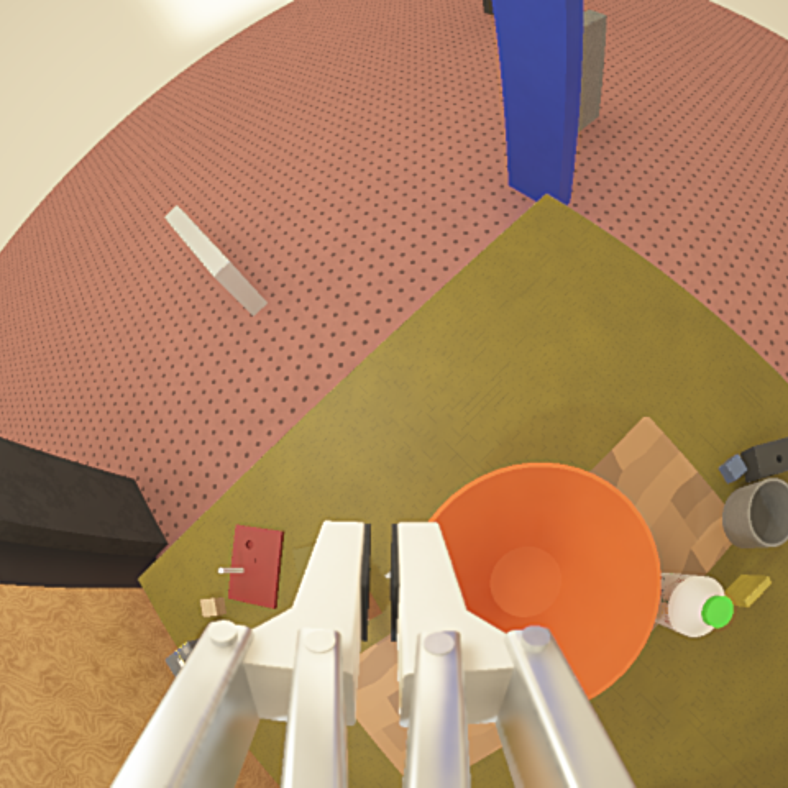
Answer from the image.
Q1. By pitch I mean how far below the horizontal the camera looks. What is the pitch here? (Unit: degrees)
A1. About 67°

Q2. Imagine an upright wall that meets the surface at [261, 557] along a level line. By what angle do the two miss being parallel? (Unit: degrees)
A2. About 89°

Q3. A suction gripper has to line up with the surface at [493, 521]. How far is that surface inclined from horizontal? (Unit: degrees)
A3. About 58°

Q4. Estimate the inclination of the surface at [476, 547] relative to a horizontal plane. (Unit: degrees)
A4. About 58°

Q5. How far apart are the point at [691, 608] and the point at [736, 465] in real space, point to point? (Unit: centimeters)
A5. About 22 centimetres

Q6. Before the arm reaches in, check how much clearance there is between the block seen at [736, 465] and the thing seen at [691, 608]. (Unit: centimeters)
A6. About 14 centimetres

